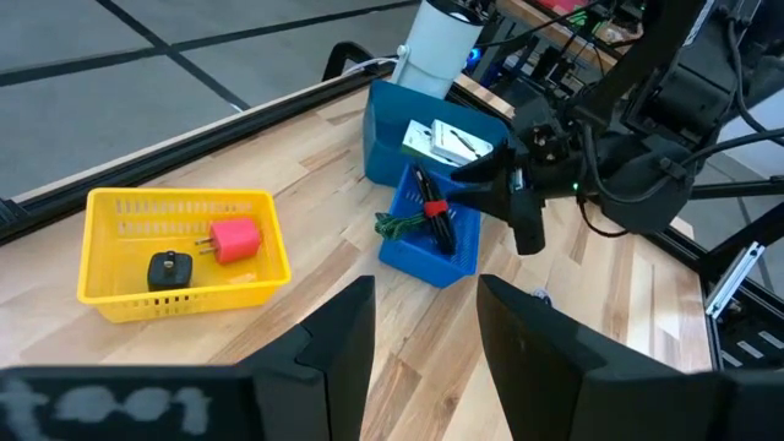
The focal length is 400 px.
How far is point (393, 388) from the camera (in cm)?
38.0
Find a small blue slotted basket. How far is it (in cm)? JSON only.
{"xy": [412, 255], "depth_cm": 44.5}
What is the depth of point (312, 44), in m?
2.619
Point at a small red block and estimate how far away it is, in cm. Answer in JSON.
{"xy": [235, 237], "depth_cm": 38.2}
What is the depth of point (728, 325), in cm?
77.8
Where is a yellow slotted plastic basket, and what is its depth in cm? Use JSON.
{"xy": [145, 221], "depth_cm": 36.8}
